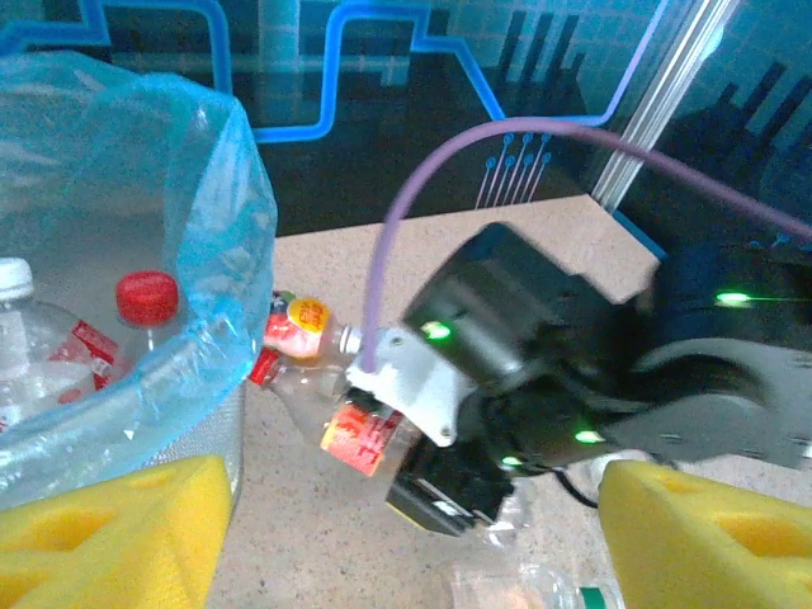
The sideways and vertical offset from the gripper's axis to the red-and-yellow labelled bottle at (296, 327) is 118 mm to the left and 174 mm down.
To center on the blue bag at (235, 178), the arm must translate left.
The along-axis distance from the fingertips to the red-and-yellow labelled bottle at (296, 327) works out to 361 mm.
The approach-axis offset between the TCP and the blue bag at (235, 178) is 184 mm.
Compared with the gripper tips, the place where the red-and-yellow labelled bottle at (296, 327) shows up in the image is higher.
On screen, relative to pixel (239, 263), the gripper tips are lower.
